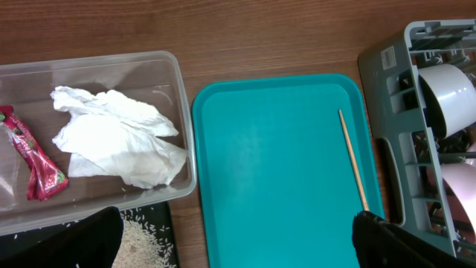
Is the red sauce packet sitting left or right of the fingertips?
Left, that's it.
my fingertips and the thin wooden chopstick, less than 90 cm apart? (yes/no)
yes
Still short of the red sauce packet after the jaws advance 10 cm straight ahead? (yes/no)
yes
